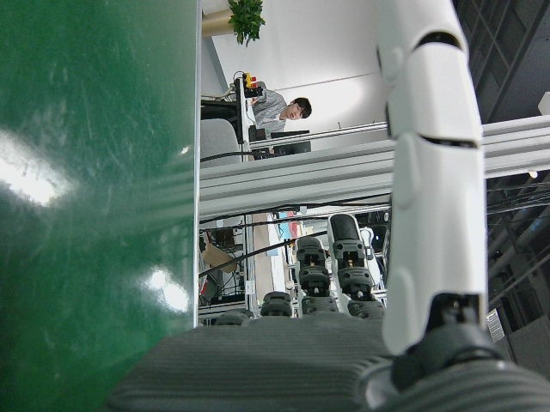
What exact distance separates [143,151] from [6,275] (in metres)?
0.13

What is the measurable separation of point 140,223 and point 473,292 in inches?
7.36

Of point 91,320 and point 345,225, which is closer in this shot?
point 91,320

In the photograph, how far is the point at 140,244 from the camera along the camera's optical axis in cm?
21.5

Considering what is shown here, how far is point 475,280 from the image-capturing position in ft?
0.21

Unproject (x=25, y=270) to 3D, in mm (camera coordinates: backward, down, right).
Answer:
(-124, 19, -78)

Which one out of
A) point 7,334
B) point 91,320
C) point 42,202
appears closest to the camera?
point 7,334

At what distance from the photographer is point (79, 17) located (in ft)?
0.60

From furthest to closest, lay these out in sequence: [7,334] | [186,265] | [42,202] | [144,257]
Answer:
[186,265], [144,257], [42,202], [7,334]

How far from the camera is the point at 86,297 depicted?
0.16 metres

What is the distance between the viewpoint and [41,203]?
13.6 cm

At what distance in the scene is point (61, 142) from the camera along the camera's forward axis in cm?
15.2

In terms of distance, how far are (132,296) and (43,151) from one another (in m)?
0.09

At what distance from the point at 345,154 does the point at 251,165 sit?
12.0 cm

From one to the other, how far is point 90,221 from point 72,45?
0.08 metres

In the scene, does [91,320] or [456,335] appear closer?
[456,335]

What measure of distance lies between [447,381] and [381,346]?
0.03 metres

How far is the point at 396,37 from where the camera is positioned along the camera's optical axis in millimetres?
81

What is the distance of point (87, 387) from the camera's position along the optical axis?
0.488 ft

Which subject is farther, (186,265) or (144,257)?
(186,265)

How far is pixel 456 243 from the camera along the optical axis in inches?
2.60

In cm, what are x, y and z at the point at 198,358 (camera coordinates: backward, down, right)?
(-9.1, 3.4, -1.8)

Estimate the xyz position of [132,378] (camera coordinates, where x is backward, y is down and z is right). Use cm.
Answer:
(-8.6, 3.7, -3.1)
